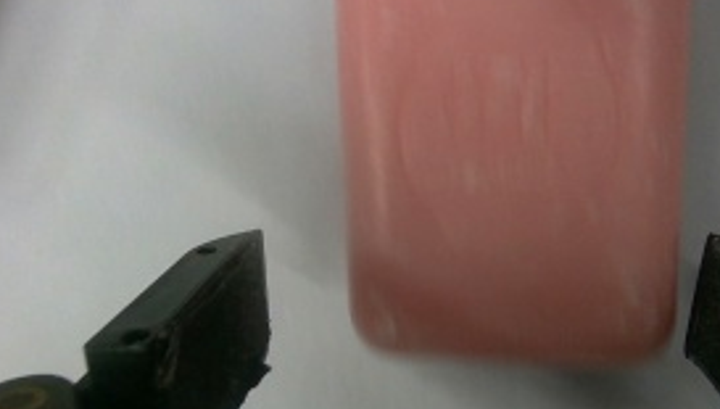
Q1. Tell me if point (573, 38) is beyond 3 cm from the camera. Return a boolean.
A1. true

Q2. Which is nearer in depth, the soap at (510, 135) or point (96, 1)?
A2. soap at (510, 135)

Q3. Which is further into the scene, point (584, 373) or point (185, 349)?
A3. point (584, 373)

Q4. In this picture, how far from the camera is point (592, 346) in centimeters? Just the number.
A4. 8.3

